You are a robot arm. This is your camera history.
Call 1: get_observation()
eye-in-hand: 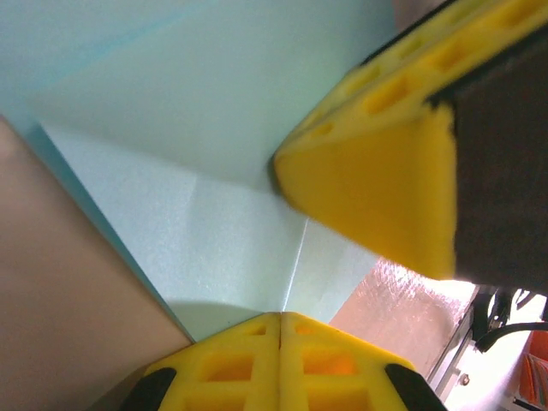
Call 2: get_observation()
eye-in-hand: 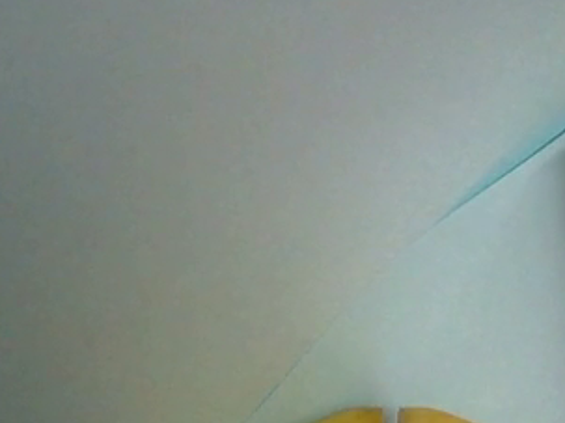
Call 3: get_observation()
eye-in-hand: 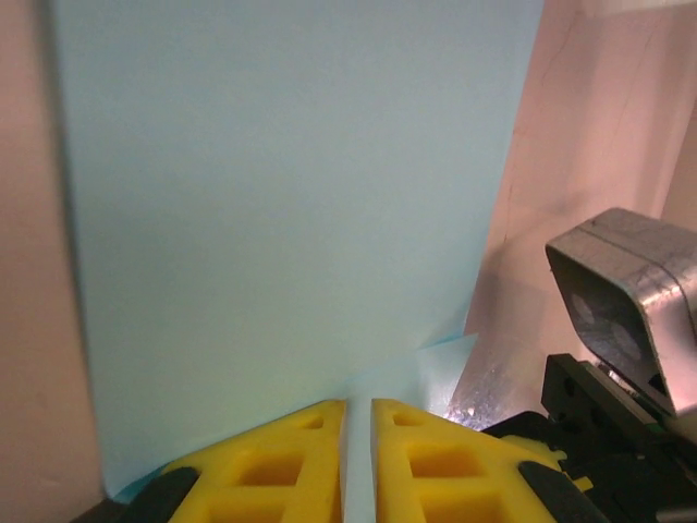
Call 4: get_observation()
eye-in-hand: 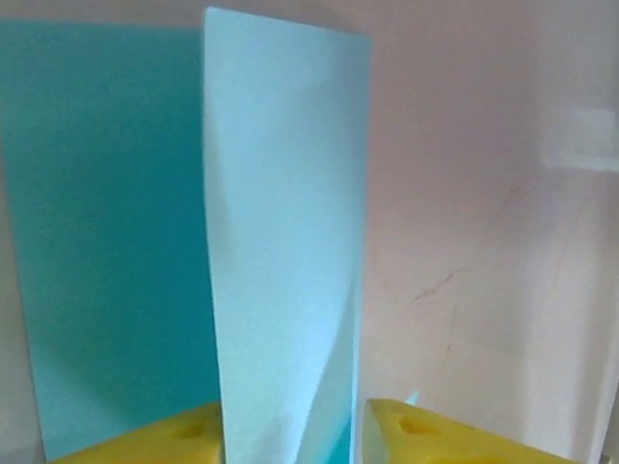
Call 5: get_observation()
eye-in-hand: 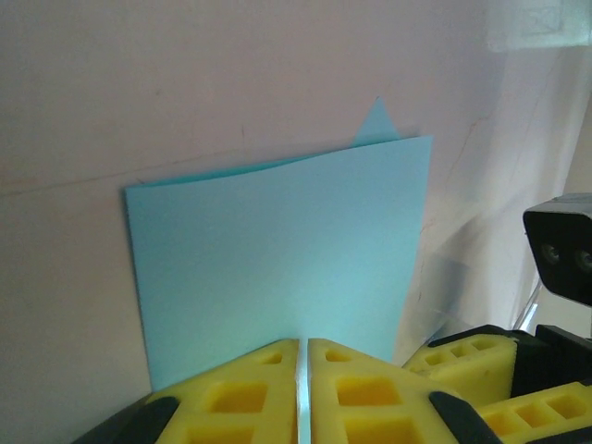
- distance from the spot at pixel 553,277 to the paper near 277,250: 147 mm
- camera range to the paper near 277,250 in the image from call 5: 81 mm
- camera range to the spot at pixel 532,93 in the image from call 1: 42 mm
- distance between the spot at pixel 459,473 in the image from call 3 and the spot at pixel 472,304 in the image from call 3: 73 mm
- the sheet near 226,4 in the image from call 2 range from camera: 74 mm
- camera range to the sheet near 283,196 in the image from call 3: 68 mm
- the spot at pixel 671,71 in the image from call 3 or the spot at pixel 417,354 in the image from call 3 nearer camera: The spot at pixel 417,354 in the image from call 3
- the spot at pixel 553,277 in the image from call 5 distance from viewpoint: 164 mm
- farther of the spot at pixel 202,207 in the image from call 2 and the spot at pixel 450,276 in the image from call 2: The spot at pixel 450,276 in the image from call 2
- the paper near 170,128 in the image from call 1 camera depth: 60 mm
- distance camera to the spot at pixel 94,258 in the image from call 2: 72 mm
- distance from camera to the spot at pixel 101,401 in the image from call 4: 109 mm
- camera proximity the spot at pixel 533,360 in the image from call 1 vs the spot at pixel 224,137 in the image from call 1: The spot at pixel 224,137 in the image from call 1
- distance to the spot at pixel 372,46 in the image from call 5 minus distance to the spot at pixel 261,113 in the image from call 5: 20 mm
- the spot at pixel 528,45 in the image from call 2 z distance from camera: 98 mm
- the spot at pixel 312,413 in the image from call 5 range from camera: 62 mm
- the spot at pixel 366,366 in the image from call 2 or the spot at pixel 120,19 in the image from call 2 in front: The spot at pixel 120,19 in the image from call 2
